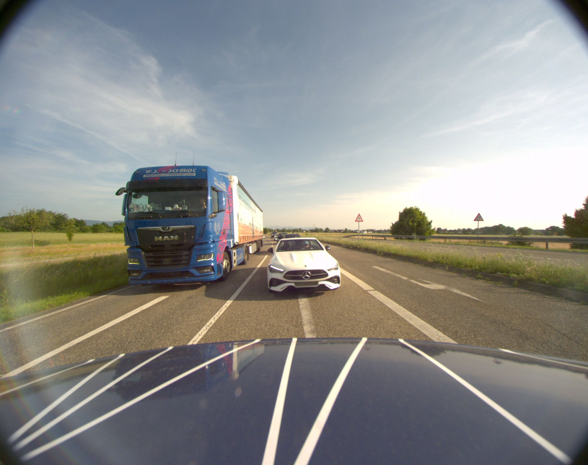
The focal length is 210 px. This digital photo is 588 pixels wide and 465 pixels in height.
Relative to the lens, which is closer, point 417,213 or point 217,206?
point 217,206

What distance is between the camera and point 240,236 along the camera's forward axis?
913 centimetres

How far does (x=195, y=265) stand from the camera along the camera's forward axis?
564 centimetres

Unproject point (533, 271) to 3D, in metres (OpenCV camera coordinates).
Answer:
(6.47, 0.99, 5.60)

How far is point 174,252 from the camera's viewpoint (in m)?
5.56

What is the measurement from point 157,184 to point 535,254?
18.3 m

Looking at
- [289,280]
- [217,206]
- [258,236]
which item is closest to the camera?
[289,280]

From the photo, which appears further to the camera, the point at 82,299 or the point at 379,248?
the point at 379,248

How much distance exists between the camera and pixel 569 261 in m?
9.15

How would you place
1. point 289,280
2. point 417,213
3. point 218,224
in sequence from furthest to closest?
point 417,213 > point 218,224 > point 289,280

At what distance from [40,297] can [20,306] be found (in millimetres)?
513

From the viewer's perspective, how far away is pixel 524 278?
5.40 meters

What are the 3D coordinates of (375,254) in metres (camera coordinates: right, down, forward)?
(5.21, 1.27, 13.45)

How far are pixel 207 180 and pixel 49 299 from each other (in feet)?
20.0

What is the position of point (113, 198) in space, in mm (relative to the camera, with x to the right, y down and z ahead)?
(-4708, -944, 5342)

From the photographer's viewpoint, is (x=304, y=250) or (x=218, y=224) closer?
(x=218, y=224)

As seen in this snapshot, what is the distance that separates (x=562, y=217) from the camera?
60.4 feet

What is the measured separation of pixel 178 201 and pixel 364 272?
7323mm

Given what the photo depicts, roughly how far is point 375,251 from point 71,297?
14.4 meters

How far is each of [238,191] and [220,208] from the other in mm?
3392

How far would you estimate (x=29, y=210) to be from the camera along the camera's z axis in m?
19.3

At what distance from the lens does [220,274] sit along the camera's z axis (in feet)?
21.0

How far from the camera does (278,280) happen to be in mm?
4775
